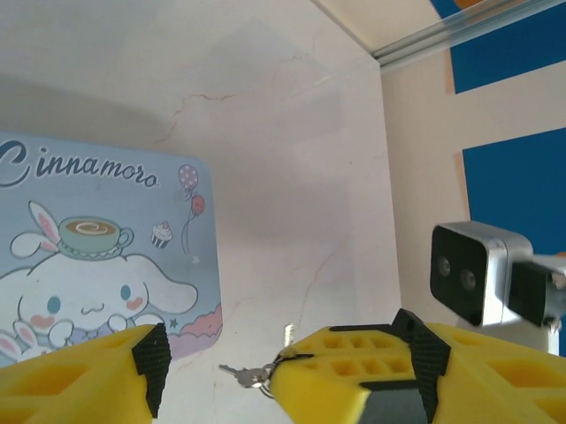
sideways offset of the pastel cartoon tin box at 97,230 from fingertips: Left by 10.2 centimeters.
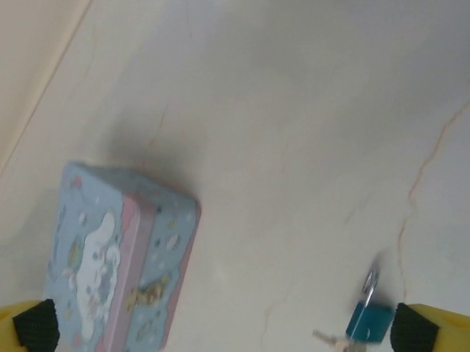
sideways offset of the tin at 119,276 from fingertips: Left by 8.4 centimeters.
